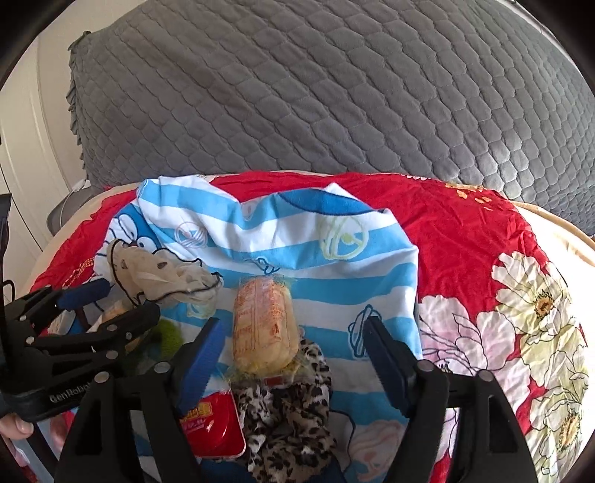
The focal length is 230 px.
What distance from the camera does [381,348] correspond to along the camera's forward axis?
8.7cm

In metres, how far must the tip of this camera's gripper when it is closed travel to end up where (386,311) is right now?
0.057

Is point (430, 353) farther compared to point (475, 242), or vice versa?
point (475, 242)

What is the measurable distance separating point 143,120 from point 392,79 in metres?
0.525

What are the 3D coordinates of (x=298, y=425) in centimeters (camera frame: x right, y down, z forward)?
(0.1, 8.9, 10.0)

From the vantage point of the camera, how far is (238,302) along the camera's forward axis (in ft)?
0.541

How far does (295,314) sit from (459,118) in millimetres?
445

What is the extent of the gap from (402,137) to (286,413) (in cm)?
43.0

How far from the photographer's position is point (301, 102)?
1.082ft

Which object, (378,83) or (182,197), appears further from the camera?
(378,83)

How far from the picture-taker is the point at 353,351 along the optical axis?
15.0 centimetres

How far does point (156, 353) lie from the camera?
156mm

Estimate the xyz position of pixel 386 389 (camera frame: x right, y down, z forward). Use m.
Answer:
(0.036, 0.052, 0.076)

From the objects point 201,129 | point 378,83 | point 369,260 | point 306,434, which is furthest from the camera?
point 201,129

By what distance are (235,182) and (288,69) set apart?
229mm

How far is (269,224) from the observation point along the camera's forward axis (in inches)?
6.86

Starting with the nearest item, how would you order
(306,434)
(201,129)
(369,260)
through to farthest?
1. (306,434)
2. (369,260)
3. (201,129)

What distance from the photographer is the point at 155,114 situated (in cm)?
35.9

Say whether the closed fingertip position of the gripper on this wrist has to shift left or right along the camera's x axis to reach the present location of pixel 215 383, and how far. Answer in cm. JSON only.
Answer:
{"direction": "left", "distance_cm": 4.9}

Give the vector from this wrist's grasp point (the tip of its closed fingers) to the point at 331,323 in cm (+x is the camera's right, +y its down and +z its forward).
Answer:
(2.7, 1.2, 3.9)

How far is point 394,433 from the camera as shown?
77mm

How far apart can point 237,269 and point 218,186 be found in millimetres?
180

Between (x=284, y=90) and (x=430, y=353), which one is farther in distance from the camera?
(x=284, y=90)

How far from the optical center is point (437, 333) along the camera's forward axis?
149 mm

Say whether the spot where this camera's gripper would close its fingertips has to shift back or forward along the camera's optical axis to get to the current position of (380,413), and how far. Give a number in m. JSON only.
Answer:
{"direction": "back", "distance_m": 0.035}

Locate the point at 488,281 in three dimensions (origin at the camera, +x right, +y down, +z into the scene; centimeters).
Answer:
(18.7, 2.1, 16.3)

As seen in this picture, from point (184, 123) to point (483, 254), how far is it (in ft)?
1.800
